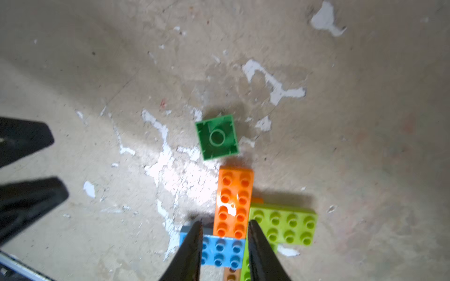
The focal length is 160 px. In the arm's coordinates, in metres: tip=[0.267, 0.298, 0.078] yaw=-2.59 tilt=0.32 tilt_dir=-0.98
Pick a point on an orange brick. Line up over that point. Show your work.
Orange brick: pixel (233, 194)
Where the gripper would land: (225, 193)
Offset right in the picture: about 0.007 m
Offset up in the picture: about -0.003 m
Picture right, in the arm's axes = (cos(yaw), sin(yaw)) = (cos(-2.59), sin(-2.59)) = (-0.852, -0.524)
Picture up, in the arm's axes = (-sin(yaw), cos(yaw)) = (0.524, -0.852)
Move = offset right * picture right + offset up * picture up = 0.007 * (-0.852, -0.524) + (-0.003) * (0.524, -0.852) = (-0.008, -0.001) m
Goal = tip + move = (0.267, 0.298) + (-0.008, -0.001) = (0.259, 0.297) m
Length of the move = sqrt((-0.008)^2 + (-0.001)^2) = 0.008 m
Lined up to begin with (within 0.02 m)? 0.008 < 0.02, so yes
